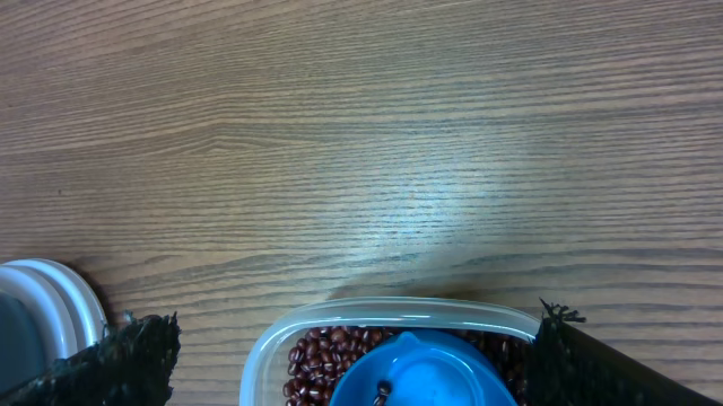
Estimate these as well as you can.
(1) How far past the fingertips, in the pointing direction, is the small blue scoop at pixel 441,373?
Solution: 5.0 centimetres.
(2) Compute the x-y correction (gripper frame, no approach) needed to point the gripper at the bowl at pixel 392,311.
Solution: Right by 1.5 centimetres; down by 4.2 centimetres.
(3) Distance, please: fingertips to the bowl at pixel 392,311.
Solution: 7.3 centimetres.
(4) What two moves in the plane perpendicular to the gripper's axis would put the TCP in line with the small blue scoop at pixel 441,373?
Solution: Right by 3.8 centimetres; down by 7.3 centimetres.
